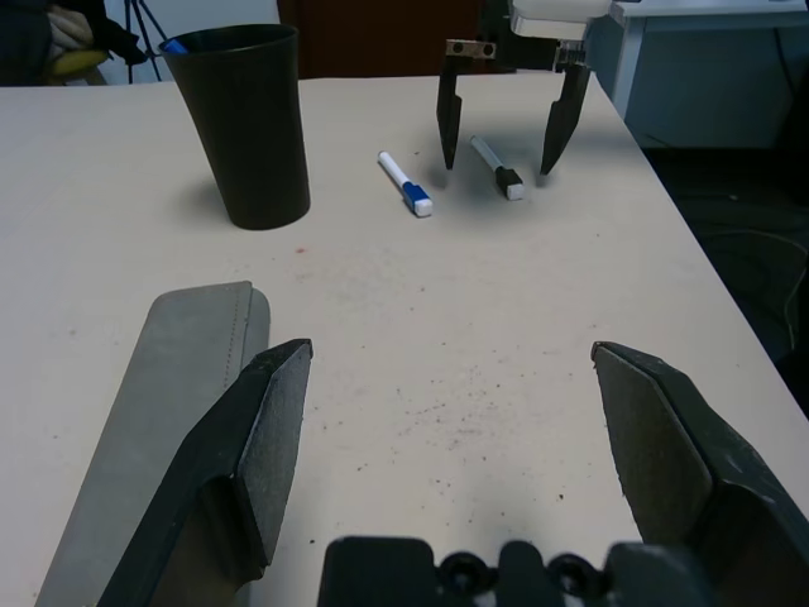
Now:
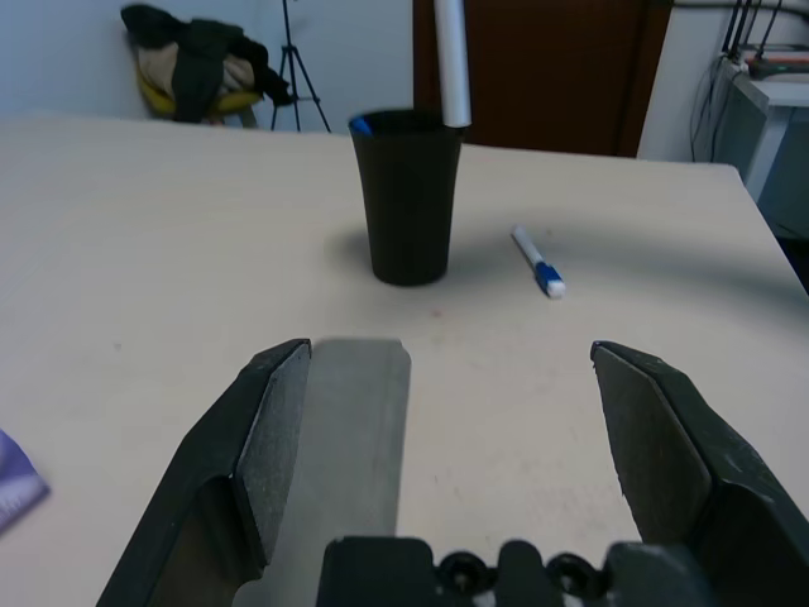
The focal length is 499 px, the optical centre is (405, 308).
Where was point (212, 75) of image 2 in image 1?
[37, 31]
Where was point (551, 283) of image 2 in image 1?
[419, 203]
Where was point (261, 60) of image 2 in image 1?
[96, 11]
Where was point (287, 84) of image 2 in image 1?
[137, 37]
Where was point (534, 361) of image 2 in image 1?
[404, 282]
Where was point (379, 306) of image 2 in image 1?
[238, 253]
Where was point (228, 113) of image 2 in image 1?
[70, 77]
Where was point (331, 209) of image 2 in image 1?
[183, 160]
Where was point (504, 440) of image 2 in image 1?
[376, 366]
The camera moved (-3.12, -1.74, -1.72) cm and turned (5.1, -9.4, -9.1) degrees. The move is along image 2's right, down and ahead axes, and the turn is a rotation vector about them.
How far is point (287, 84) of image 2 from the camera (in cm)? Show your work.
In image 1: (137, 37)
Lens distortion: small
With the camera's turn undone = (137, 37) rotated by (-5.1, 9.4, 9.1) degrees = (280, 78)
Parallax in x = 280 - 287 = -7 px, too small to triangulate
Depth ≈ 169.6 cm
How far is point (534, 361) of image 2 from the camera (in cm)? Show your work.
In image 1: (404, 282)
Lens distortion: small
With the camera's turn undone = (404, 282) rotated by (-5.1, 9.4, 9.1) degrees = (487, 333)
Parallax in x = 487 - 534 = -47 px
Pixels from centre = 487 - 405 = 82 px
Depth = (focal length · move right - pixels from centre · move ahead) / parallax = (499 · (-3.12) - 82 · (-1.72)) / (-47) = (-1556.88 - (-141.04)) / (-47) = -1415.84 / (-47) = 30.1 cm
